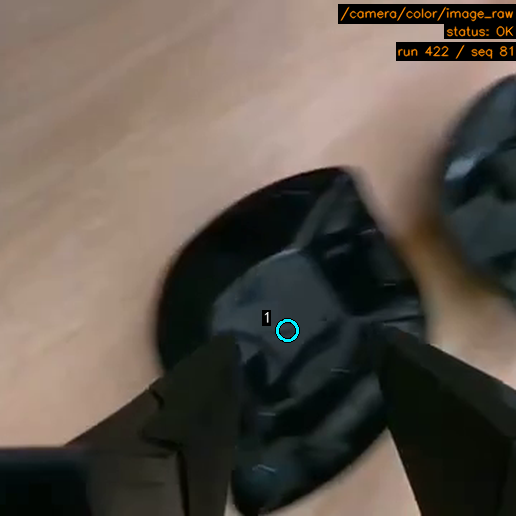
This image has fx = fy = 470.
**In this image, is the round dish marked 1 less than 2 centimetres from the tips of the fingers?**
No

